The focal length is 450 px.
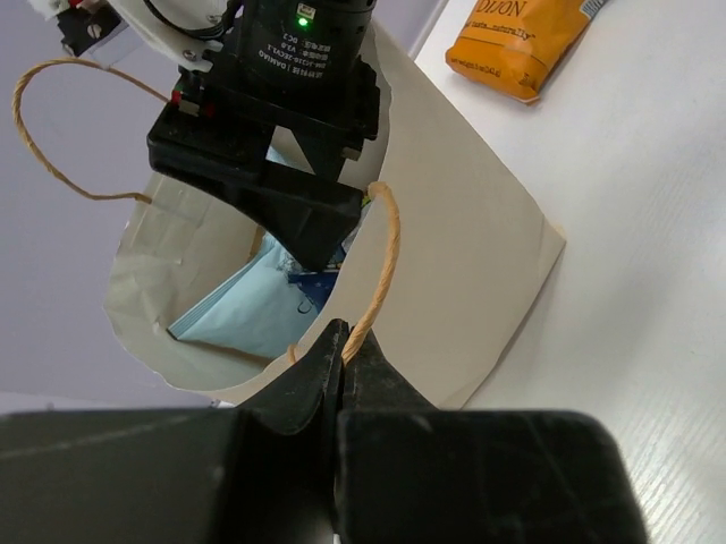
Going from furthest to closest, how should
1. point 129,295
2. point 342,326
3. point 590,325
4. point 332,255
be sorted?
1. point 590,325
2. point 129,295
3. point 332,255
4. point 342,326

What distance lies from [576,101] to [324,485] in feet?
1.689

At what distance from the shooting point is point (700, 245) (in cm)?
34.6

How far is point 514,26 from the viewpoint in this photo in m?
0.476

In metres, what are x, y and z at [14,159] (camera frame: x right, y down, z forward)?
(-0.377, -0.128, 0.471)

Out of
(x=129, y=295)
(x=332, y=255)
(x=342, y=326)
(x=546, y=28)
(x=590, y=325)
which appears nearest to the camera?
(x=342, y=326)

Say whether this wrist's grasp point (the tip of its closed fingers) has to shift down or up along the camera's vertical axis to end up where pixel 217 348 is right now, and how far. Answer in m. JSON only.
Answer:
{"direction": "down", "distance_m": 0.039}

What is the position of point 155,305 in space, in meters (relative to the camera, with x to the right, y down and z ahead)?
(-0.162, 0.021, 0.340)

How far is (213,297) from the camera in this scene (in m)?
0.336

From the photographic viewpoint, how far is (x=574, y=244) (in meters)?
0.416

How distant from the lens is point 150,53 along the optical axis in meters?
0.501

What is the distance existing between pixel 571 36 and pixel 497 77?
84 millimetres

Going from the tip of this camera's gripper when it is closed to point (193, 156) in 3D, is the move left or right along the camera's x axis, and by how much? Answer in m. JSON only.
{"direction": "left", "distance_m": 0.070}

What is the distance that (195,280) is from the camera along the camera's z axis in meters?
0.362

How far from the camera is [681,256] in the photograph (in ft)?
1.156

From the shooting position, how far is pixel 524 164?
484 millimetres

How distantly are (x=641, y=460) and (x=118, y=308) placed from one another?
399 millimetres

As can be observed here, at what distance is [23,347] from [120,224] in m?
0.195

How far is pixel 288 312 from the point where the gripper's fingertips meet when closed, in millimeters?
202

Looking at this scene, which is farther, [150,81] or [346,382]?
[150,81]

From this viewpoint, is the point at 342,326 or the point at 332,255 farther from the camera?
the point at 332,255

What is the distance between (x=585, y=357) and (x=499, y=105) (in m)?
0.322

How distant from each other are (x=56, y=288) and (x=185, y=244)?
0.308 meters

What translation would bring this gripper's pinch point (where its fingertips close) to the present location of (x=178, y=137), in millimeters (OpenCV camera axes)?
(-77, -78, 44)

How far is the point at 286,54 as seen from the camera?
0.192 meters

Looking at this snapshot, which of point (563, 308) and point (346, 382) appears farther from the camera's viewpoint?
point (563, 308)

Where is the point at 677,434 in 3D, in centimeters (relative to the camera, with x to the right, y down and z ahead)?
(22.5, 11.3, 31.7)
